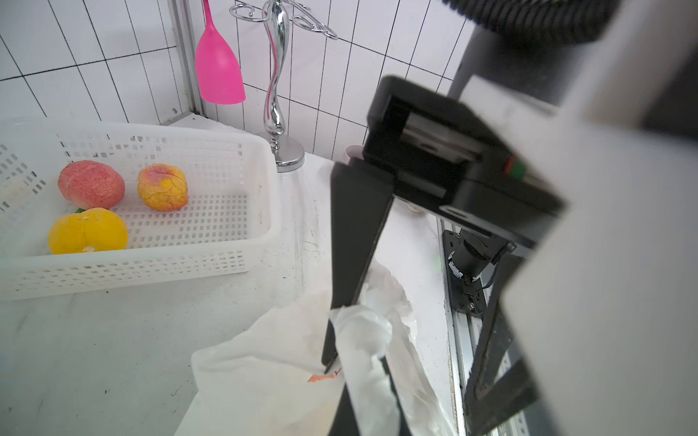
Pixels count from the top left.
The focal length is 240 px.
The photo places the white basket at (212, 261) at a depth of 321 mm.
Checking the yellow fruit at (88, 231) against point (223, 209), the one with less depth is the yellow fruit at (88, 231).
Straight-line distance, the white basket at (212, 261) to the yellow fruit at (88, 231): 149 mm.
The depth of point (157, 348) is 289 mm.
